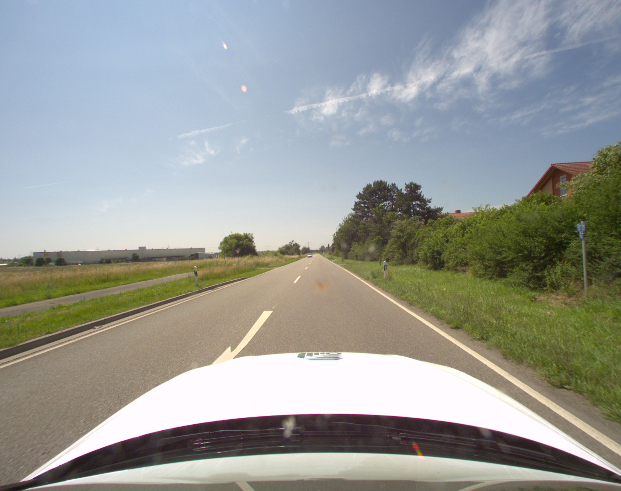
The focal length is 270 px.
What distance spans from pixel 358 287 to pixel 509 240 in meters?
5.75

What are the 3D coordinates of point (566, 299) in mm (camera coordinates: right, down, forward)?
(7164, 1487, 7383)

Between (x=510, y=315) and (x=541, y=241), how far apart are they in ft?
15.4

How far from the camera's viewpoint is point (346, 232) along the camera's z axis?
63.6 meters

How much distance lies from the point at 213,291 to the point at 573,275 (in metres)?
12.9

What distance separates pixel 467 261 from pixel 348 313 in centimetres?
1130

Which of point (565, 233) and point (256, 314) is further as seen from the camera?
point (565, 233)

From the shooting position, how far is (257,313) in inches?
269

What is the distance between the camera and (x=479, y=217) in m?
17.5

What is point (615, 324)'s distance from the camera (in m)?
4.75

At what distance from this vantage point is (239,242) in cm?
4848

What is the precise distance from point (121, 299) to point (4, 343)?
4.52m

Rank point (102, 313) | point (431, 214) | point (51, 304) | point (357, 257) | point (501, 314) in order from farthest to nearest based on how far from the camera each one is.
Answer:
1. point (357, 257)
2. point (431, 214)
3. point (51, 304)
4. point (102, 313)
5. point (501, 314)

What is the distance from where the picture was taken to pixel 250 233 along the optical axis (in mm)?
50697

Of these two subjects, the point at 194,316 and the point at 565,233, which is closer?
the point at 194,316

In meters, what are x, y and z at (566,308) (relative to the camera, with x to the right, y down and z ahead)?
(5.94, 1.44, 6.13)

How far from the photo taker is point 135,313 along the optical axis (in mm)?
8028

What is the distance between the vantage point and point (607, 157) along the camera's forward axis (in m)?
8.89

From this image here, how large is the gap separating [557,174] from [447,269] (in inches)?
869

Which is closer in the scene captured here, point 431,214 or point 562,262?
point 562,262

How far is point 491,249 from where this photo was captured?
1122 centimetres

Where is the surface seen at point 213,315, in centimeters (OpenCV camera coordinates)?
(-254, 180, 708)

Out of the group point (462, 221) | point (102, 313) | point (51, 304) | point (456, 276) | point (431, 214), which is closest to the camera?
point (102, 313)
